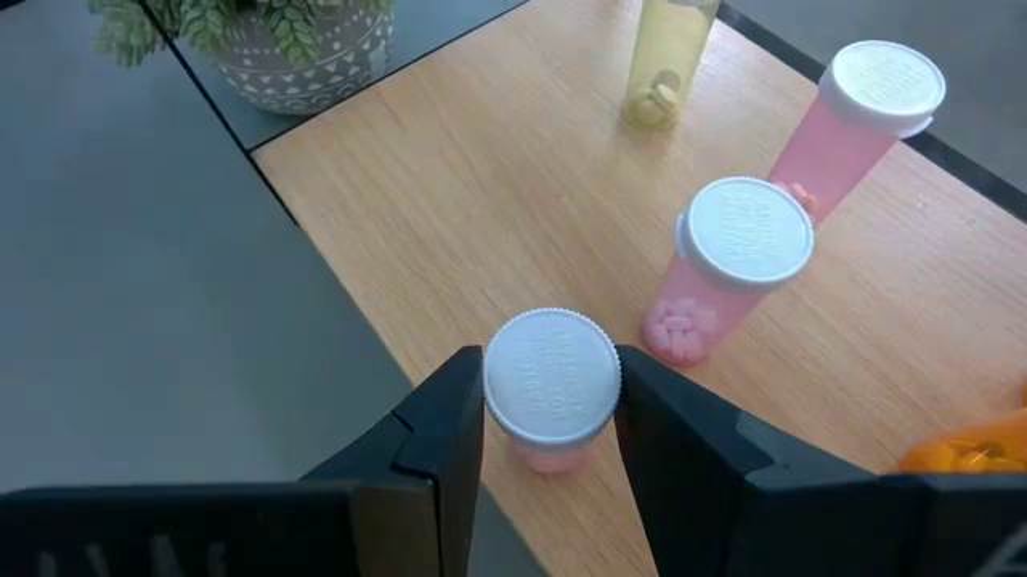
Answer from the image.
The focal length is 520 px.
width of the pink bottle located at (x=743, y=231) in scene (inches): 1.0
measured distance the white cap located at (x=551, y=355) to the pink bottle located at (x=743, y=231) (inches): 1.9
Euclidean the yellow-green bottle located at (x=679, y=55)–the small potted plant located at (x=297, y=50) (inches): 5.6
